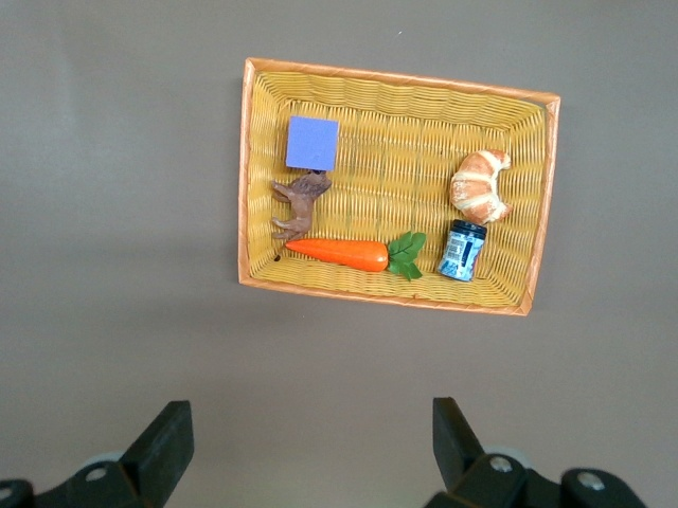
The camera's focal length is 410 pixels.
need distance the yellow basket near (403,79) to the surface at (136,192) 0.395 meters.
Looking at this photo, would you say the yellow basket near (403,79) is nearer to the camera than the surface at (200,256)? Yes.
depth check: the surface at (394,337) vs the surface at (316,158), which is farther The surface at (394,337).
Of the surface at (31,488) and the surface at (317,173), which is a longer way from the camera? The surface at (317,173).
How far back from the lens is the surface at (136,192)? 0.579 meters.
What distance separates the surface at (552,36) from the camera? 0.552 meters.
